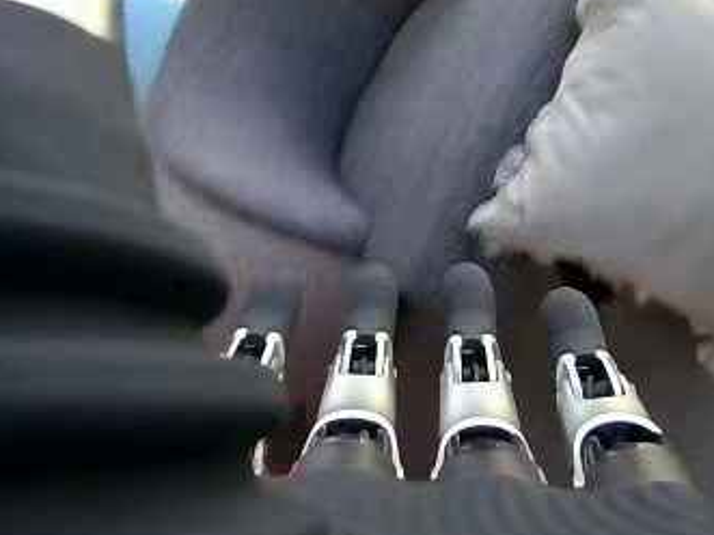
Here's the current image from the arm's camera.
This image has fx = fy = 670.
From the viewpoint of this photo, the spot at pixel [303, 33] is 1.307 m away.
Checking the spot at pixel [654, 281] against the spot at pixel [285, 59], the farther from the camera turns out to be the spot at pixel [285, 59].
Relative to the camera, the spot at pixel [639, 115] sits at a depth of 0.727 m.
The straight-line distance between the spot at pixel [691, 154] and the spot at pixel [303, 33] is 0.834 m.
The camera is separated from the spot at pixel [385, 415] by 0.128 m.
